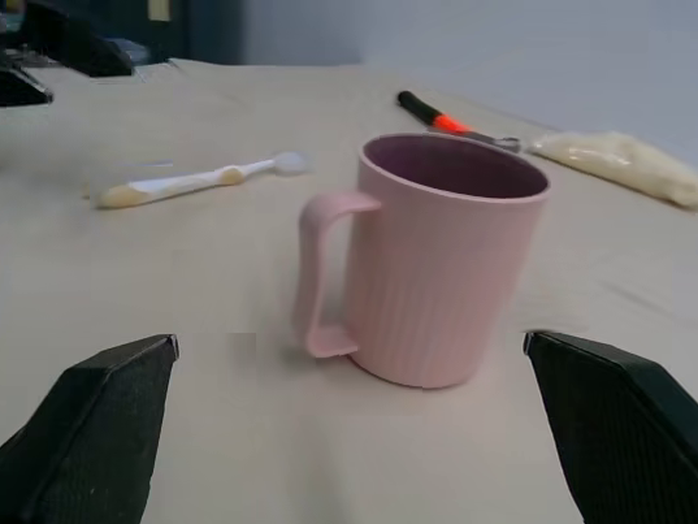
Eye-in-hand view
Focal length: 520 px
Edge to edge, the mug spans nine centimetres.
The real-world distance between the toothbrush seen at (289, 163) and the mug seen at (445, 207) is approximately twenty-nine centimetres.
The depth of the handle seen at (326, 341) is twenty-three centimetres.
Between the toothbrush and the mug, the one that lies farther from the camera is the toothbrush.
